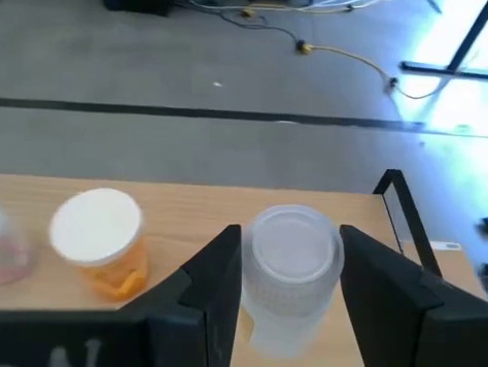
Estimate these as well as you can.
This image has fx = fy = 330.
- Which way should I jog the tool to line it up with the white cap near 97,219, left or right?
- Left.
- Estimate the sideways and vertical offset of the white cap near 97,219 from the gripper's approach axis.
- 9.8 centimeters left, then 2.5 centimeters down.
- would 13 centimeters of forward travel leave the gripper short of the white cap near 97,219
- No.
